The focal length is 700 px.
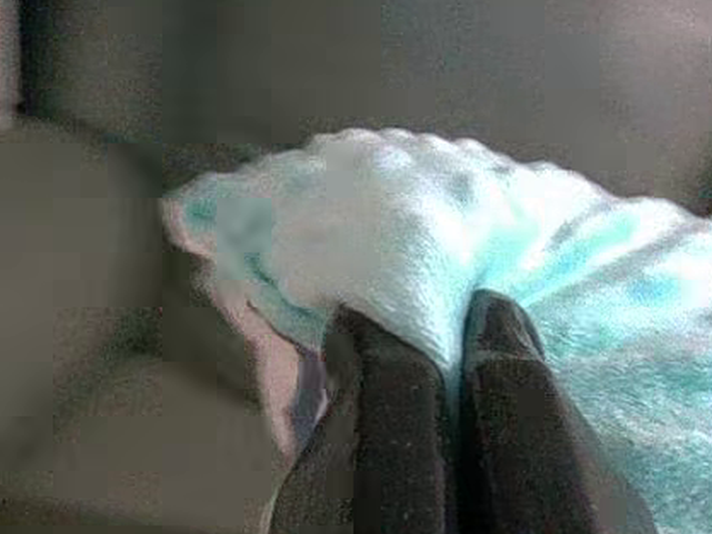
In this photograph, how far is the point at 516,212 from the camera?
130mm

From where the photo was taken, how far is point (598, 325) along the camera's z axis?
0.386 feet

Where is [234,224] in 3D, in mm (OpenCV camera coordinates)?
(-26, -9, 153)

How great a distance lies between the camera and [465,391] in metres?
0.074

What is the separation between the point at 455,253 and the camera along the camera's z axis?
0.098 m

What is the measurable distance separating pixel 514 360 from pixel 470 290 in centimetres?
2.2

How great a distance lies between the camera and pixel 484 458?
0.208ft

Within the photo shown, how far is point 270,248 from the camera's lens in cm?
13.1

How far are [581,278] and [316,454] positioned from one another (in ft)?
0.256

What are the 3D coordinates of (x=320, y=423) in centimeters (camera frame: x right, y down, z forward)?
(-0.4, 1.7, 7.3)

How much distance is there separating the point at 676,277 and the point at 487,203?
0.043m

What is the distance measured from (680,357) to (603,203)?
53 millimetres

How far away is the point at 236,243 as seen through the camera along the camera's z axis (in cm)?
14.6

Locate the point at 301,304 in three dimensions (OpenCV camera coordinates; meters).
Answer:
(-0.009, 0.006, 0.111)

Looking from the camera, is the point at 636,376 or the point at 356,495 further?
the point at 636,376

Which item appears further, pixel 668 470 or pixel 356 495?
pixel 668 470

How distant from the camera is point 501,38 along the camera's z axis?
591mm

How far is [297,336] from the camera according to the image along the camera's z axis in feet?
0.378
